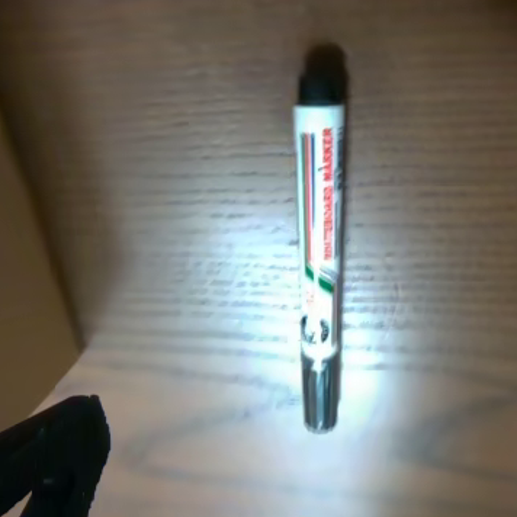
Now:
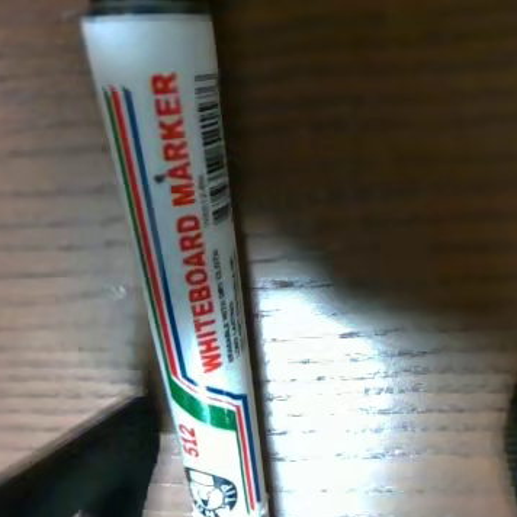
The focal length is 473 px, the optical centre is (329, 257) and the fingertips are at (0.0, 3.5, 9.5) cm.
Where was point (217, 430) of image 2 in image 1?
[323, 291]
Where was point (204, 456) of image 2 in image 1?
[316, 306]
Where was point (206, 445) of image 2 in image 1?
[318, 299]
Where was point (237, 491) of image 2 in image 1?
[328, 331]
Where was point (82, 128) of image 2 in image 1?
[273, 145]
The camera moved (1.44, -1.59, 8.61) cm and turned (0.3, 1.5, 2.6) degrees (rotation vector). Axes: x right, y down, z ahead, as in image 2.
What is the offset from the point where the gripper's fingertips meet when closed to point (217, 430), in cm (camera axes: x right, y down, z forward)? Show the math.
In image 1: (323, 291)
Lens distortion: small
Corrected for the turn = (323, 291) rotated by (-0.3, -1.5, -2.6) degrees = (312, 294)
Shift in y = 294 - 430 = -136 px
Pixels from centre = 294 - 257 = 37 px
Depth = (focal length * move down - pixels from centre * move ahead) / shift = (473 * (-1.59) - 37 * 8.61) / (-136) = (-752.07 - 318.57) / (-136) = -1070.64 / (-136) = 7.9 cm
Right of the camera = (x - centre x) * depth / focal length = (217 - 329) * 7.9 / 473 = -1.9 cm
Down from the camera = (y - centre y) * depth / focal length = (430 - 257) * 7.9 / 473 = 2.9 cm
From the fingertips = (right, down, depth) - fingertips = (-1.9, 2.9, 7.9) - (0.0, 3.5, 9.5) = (-1.9, -0.6, -1.6) cm
Between the fingers? maybe
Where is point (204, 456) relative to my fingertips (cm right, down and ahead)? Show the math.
In image 1: (316, 306)
Lens distortion: small
Corrected for the turn = (316, 306) rotated by (-0.3, -1.5, -2.6) degrees = (306, 309)
Shift in y = 309 - 456 = -147 px
Pixels from centre = 309 - 257 = 52 px
Depth = (focal length * move down - pixels from centre * move ahead) / shift = (473 * (-1.59) - 52 * 8.61) / (-147) = (-752.07 - 447.72) / (-147) = -1199.79 / (-147) = 8.2 cm
Right of the camera = (x - centre x) * depth / focal length = (204 - 329) * 8.2 / 473 = -2.2 cm
Down from the camera = (y - centre y) * depth / focal length = (456 - 257) * 8.2 / 473 = 3.4 cm
From the fingertips = (right, down, depth) - fingertips = (-2.2, 3.4, 8.2) - (0.0, 3.5, 9.5) = (-2.2, -0.1, -1.3) cm
Between the fingers? maybe
